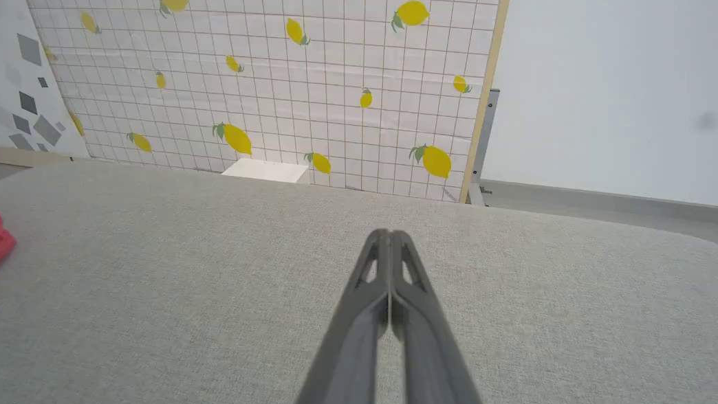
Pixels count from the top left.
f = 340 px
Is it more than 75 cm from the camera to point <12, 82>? Yes
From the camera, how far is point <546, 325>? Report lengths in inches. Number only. 10.6
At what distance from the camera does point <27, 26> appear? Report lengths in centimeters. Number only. 89.2
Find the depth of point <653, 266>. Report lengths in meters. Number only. 0.333
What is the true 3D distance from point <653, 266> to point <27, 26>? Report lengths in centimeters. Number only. 140.5
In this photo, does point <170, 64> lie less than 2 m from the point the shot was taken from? Yes
